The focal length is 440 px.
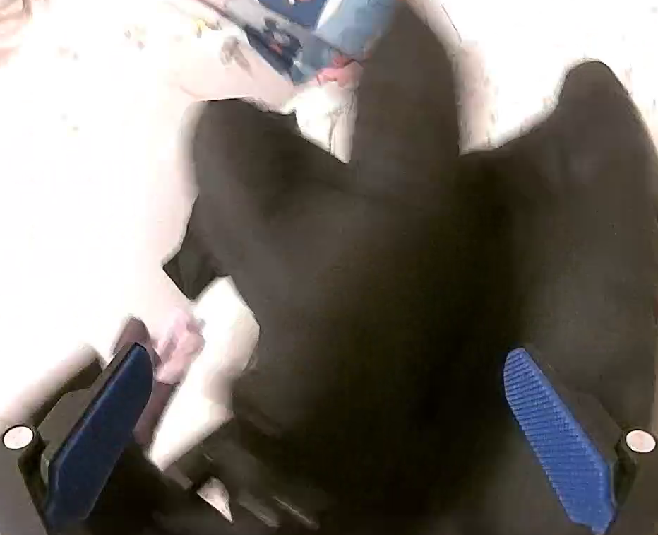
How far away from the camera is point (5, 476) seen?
0.055m

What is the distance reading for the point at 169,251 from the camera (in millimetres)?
1336

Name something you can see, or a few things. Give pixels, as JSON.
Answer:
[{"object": "jacket", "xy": [468, 295]}]

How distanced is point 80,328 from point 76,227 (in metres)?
0.322

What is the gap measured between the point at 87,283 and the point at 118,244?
0.163 metres

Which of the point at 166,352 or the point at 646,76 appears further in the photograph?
the point at 166,352

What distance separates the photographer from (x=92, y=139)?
4.308 ft

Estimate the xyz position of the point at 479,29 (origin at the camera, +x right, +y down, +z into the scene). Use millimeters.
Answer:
(248, -382, 607)

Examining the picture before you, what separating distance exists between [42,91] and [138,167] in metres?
0.511

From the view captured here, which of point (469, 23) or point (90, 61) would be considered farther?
point (90, 61)

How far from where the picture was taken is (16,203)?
3.711 feet

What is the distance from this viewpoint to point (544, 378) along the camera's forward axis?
9.5cm

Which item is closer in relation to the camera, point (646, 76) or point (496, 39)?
point (646, 76)

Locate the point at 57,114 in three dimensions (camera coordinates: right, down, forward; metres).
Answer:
(-0.969, -0.519, 1.268)

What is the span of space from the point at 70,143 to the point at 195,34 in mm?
586

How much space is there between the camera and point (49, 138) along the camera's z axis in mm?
1235

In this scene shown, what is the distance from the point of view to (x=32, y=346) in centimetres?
103.9

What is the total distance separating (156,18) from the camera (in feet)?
4.279
